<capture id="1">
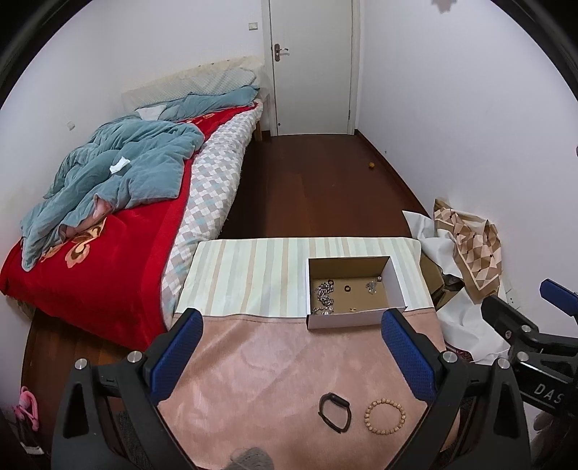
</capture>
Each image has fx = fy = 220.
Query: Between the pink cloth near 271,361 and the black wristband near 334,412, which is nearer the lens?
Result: The black wristband, by the look of it.
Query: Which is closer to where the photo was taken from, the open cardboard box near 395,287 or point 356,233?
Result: The open cardboard box near 395,287 is nearer the lens.
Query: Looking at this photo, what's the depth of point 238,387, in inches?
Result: Maybe 12.9 in.
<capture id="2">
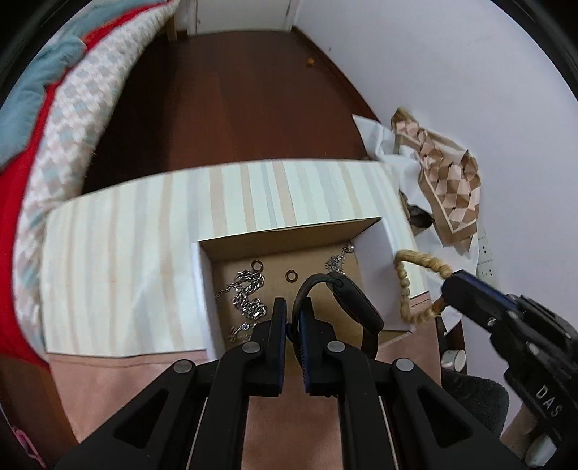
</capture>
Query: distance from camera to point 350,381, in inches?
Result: It's roughly 2.4 in from the lens.
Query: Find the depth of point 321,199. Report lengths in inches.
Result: About 11.2 in.
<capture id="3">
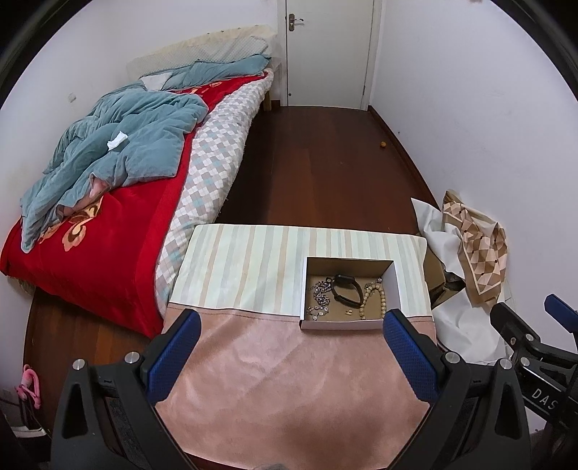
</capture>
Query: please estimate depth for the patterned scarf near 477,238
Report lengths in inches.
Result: Close to 26.6 in.
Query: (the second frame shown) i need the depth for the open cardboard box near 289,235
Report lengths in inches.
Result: About 7.8 in.
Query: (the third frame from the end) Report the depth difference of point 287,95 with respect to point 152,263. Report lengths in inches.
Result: Roughly 57.5 in.
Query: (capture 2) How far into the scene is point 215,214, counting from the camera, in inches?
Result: Close to 9.7 in.
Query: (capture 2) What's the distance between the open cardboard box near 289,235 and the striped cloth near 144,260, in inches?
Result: They're about 6.6 in apart.
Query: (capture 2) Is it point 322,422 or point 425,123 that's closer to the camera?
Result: I'd say point 322,422.
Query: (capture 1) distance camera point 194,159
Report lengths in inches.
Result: Its depth is about 32.7 in.
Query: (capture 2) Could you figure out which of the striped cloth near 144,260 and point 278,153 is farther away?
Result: It's point 278,153.
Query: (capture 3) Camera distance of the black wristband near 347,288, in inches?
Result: Around 17.7 in.
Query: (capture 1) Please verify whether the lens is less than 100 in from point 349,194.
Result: yep
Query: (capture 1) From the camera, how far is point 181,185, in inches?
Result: Around 26.7 in.
